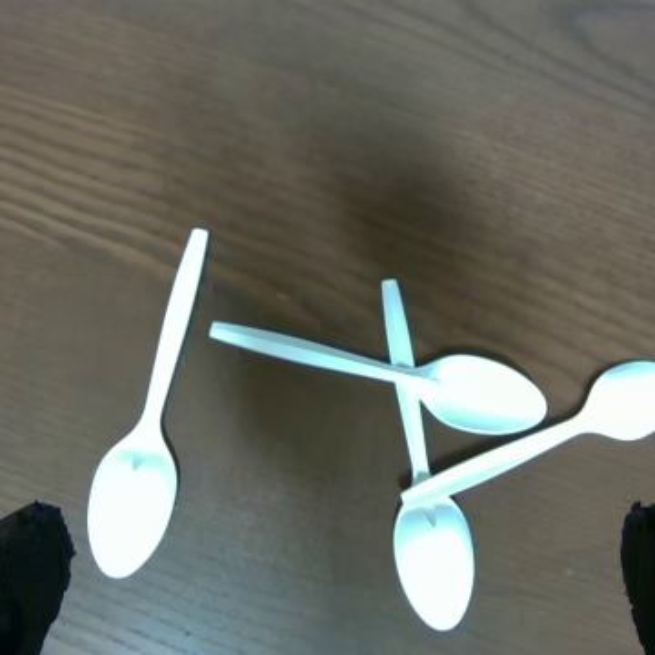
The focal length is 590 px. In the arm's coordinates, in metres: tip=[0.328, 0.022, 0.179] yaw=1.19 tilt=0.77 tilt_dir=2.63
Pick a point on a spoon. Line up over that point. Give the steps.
Spoon: pixel (135, 481)
Going straight down, the gripper lands at: (281, 523)
Error right in the image ≈ -0.066 m
Error up in the image ≈ 0.018 m
Image right, in the arm's axes = (cos(yaw), sin(yaw)) = (cos(1.19), sin(1.19)) = (0.372, 0.928)
Image up, in the arm's axes = (-sin(yaw), cos(yaw)) = (-0.928, 0.372)
Move = error right * image right + error up * image up = -0.066 * (0.372, 0.928) + 0.018 * (-0.928, 0.372) = (-0.041, -0.055) m
Goal = tip + move = (0.328, 0.022) + (-0.041, -0.055) = (0.287, -0.033) m
Length of the move = sqrt((-0.041)^2 + (-0.055)^2) = 0.069 m
Lined up to begin with (within 0.02 m)? 0.069 >= 0.02, so no
